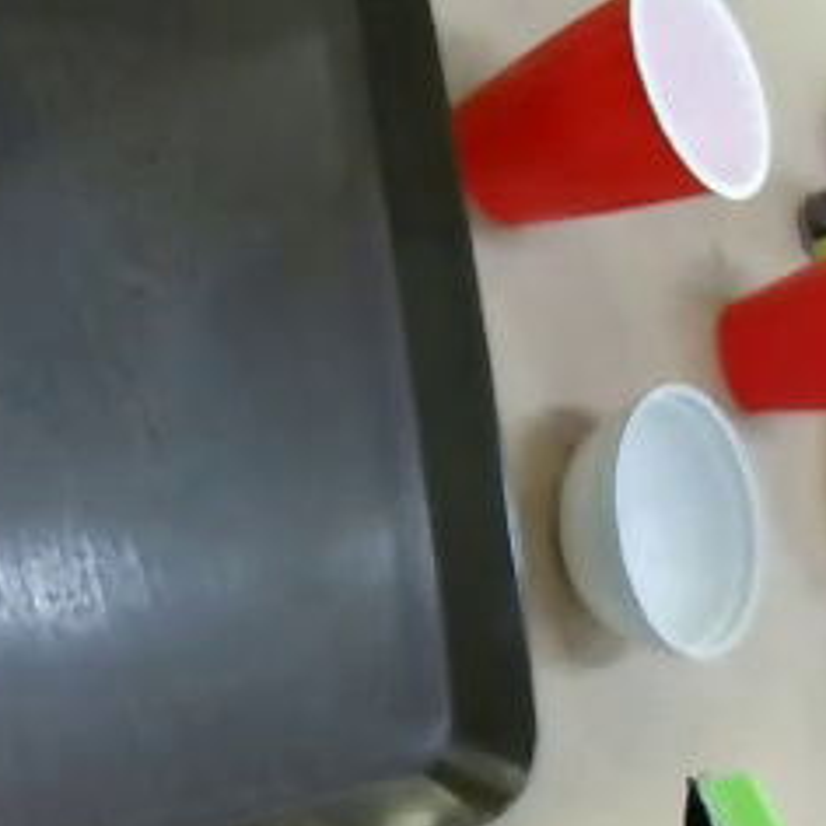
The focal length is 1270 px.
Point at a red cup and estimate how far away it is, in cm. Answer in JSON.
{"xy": [638, 106], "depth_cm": 43.8}
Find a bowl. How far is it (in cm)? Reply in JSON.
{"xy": [659, 491], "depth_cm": 52.5}
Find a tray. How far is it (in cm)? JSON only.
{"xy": [110, 505], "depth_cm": 38.4}
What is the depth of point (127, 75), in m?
0.420
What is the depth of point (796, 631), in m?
0.627
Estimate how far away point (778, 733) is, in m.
0.596
